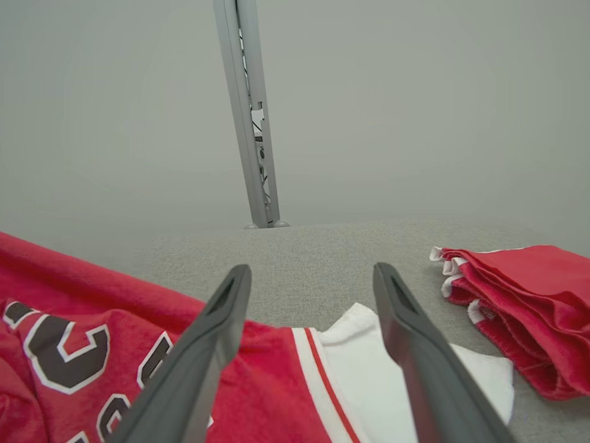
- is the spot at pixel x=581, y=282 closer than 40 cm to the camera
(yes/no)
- Yes.
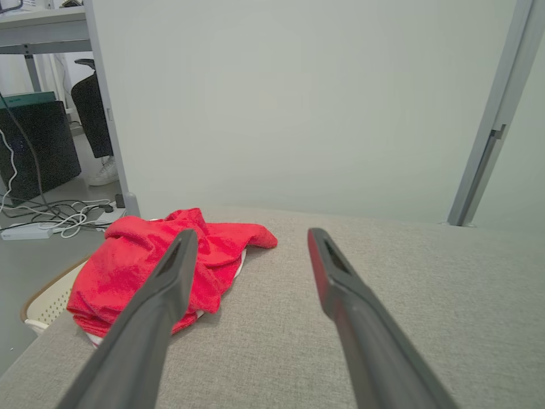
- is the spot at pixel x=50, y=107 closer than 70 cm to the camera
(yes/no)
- No.
